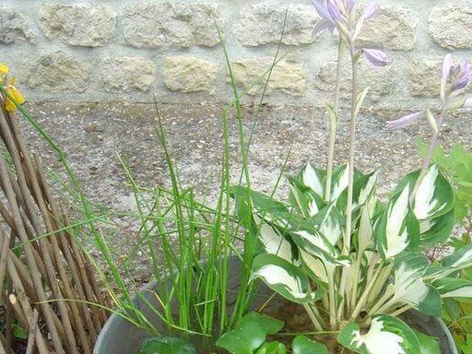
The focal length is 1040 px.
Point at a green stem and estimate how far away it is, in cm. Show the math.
Location: (350, 150)
Edge pixels: (347, 253), (352, 41)
Apparent span = √((352 - 347)² + (253 - 41)²) = 212 px
Real span ≈ 26.2 cm
Depth = focal length · real span / apparent span = 1040 · 26.2 / 212 = 128.5 cm
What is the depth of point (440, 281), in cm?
132.5
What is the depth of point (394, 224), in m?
1.273
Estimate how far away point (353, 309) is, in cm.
139.2
